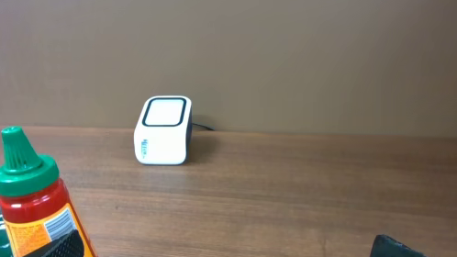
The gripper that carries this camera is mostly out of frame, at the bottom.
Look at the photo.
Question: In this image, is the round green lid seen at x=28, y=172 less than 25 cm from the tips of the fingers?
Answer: Yep.

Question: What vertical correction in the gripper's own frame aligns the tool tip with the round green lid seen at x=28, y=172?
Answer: Down by 3.7 cm.

